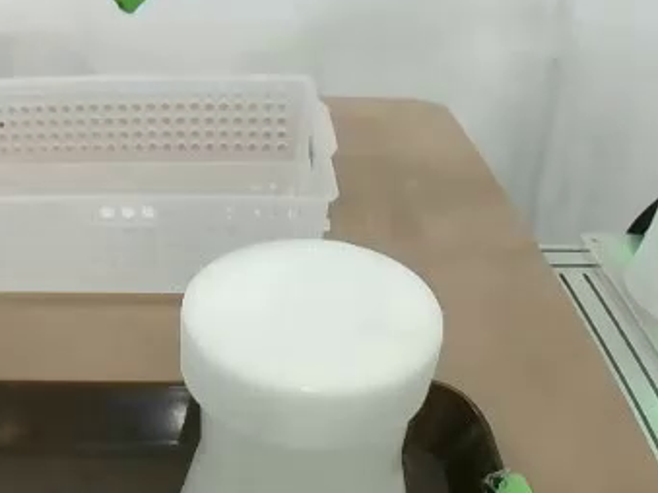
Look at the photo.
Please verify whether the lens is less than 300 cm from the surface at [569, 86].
Yes

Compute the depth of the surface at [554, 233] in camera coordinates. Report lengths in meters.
The camera sees the surface at [554, 233] at a depth of 1.618 m.

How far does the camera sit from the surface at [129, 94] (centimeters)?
From where the picture was taken, the surface at [129, 94] is about 54.7 cm away.

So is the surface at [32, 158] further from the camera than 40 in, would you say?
No

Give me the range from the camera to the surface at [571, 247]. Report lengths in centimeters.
Seen from the camera, the surface at [571, 247] lies at a depth of 80.3 cm.

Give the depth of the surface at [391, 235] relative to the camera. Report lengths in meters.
The distance between the lens and the surface at [391, 235] is 0.506 m.

